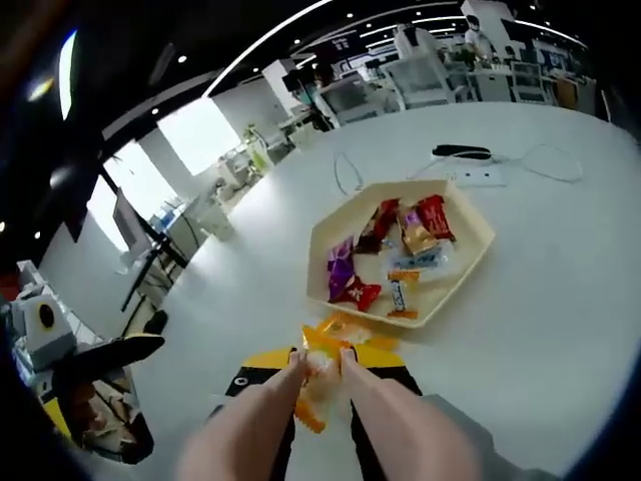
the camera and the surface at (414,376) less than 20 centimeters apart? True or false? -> true
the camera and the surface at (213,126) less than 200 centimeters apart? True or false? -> false
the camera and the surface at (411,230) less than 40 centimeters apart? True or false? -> true
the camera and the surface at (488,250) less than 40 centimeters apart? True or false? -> true
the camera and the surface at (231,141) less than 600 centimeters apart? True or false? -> true
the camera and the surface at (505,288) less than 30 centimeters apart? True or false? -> true
